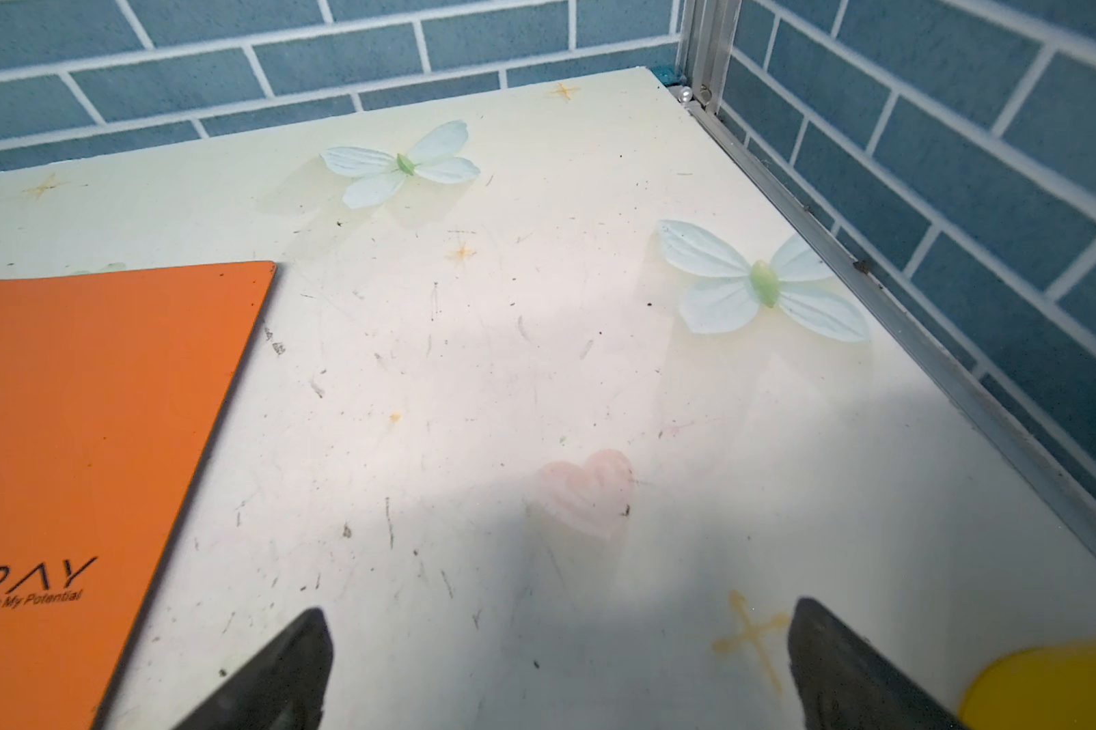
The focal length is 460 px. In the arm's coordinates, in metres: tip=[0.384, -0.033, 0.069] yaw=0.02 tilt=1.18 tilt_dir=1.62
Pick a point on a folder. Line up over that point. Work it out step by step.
Folder: at (27, 466)
Spot straight below the gripper: (556, 675)
Gap right in the picture ≈ -0.217 m
Gap up in the picture ≈ 0.071 m
Picture right, in the arm's axes = (cos(yaw), sin(yaw)) = (cos(0.02), sin(0.02)) = (1.000, 0.020)
Picture up, in the arm's axes = (-sin(yaw), cos(yaw)) = (-0.020, 1.000)
Move = gap right * picture right + gap up * picture up = -0.217 * (1.000, 0.020) + 0.071 * (-0.020, 1.000) = (-0.218, 0.067) m
Target = tip + move = (0.384, -0.033) + (-0.218, 0.067) = (0.166, 0.034) m
Length of the move = sqrt((-0.218)^2 + 0.067^2) = 0.228 m
Lined up already (within 0.02 m)? 0.228 >= 0.02, so no
